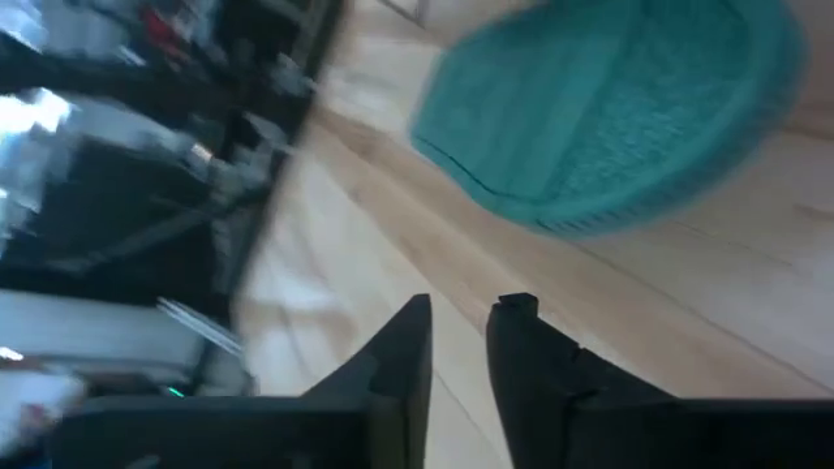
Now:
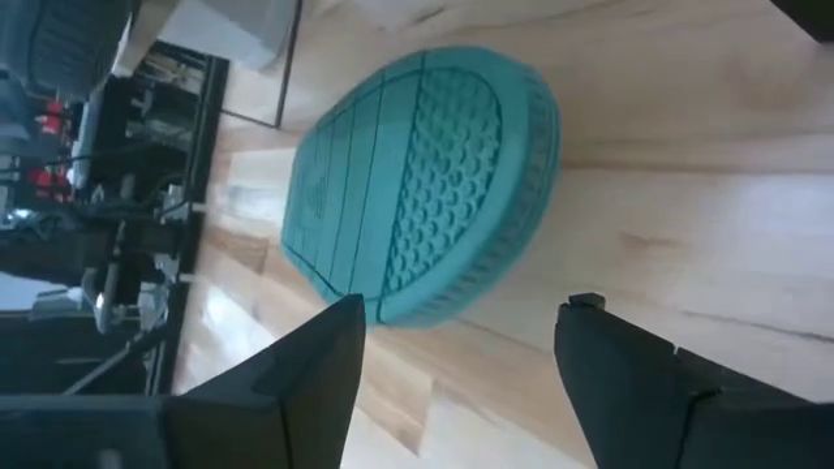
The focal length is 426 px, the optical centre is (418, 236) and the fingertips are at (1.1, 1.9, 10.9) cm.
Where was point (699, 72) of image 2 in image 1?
out of view
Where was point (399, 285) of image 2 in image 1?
[566, 193]
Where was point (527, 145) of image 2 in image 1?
[763, 88]
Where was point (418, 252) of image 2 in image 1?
[598, 166]
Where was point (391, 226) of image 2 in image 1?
[569, 136]
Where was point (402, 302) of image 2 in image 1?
[565, 209]
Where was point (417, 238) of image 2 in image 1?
[600, 153]
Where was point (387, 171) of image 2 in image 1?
[576, 85]
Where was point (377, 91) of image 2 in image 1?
[582, 4]
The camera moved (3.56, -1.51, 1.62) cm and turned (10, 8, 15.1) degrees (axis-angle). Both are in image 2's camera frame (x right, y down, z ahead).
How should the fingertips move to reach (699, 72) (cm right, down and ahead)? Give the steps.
Same point in image 1: out of view, so can't triangulate
Depth ≈ 14.7 cm
Right of the camera = (x - centre x) · depth / focal length = (699 - 418) · 14.7 / 426 = 9.7 cm
Down from the camera = (y - centre y) · depth / focal length = (72 - 236) · 14.7 / 426 = -5.7 cm
From the fingertips = (right, down, depth) - fingertips = (9.7, -5.7, 14.7) - (1.1, 1.9, 10.9) = (8.6, -7.6, 3.8) cm
Between the fingers? no
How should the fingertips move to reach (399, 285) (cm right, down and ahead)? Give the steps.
Same point in image 1: (566, 193)
Lens distortion: small
With the camera's turn undone = (566, 193) rotated by (-10, -8, -15.1) degrees = (496, 239)
Parallax in x = 496 - 399 = 97 px
Pixels from centre = 496 - 418 = 78 px
Depth = (focal length · move right - pixels from centre · move ahead) / parallax = (426 · 3.56 - 78 · 1.62) / 97 = (1516.56 - 126.36) / 97 = 1390.2 / 97 = 14.3 cm
Right of the camera = (x - centre x) · depth / focal length = (399 - 418) · 14.3 / 426 = -0.6 cm
Down from the camera = (y - centre y) · depth / focal length = (285 - 236) · 14.3 / 426 = 1.6 cm
From the fingertips = (right, down, depth) - fingertips = (-0.6, 1.6, 14.3) - (1.1, 1.9, 10.9) = (-1.7, -0.3, 3.4) cm
Between the fingers? no
